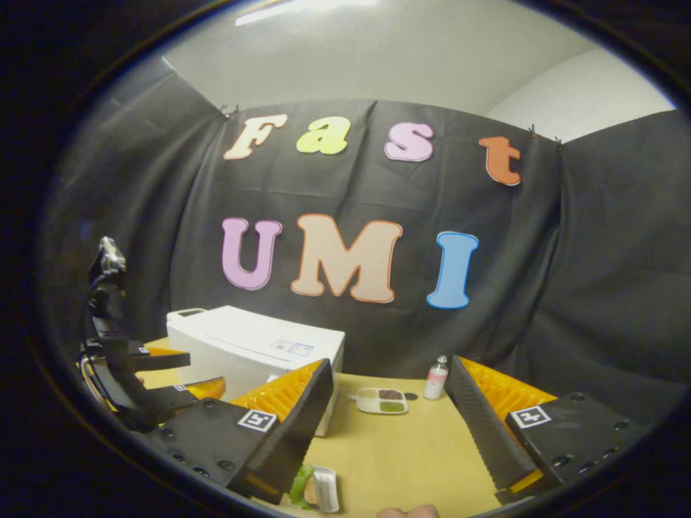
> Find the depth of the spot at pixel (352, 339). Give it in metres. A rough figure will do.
The spot at pixel (352, 339) lies at roughly 0.78 m from the camera.
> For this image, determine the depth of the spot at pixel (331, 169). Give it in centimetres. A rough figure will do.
The spot at pixel (331, 169) appears at a camera distance of 82 cm.
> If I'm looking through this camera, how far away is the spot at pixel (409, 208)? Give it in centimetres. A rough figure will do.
The camera sees the spot at pixel (409, 208) at a depth of 76 cm.
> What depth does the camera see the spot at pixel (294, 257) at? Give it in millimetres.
Looking through the camera, the spot at pixel (294, 257) is about 818 mm away.
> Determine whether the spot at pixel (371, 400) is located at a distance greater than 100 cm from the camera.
No.
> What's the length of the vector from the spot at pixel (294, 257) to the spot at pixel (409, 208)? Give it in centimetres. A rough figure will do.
A straight line from the spot at pixel (294, 257) to the spot at pixel (409, 208) would be 45 cm long.
